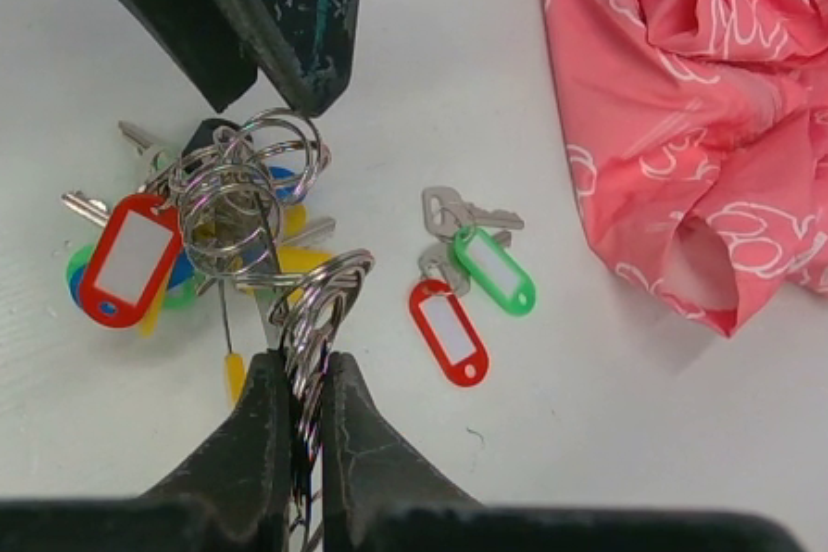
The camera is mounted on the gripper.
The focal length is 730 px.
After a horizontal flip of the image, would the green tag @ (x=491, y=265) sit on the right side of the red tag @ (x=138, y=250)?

No.

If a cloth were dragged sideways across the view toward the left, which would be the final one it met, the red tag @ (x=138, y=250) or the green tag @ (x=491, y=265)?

The red tag.

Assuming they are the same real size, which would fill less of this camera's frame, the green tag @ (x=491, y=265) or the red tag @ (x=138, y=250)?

The green tag.

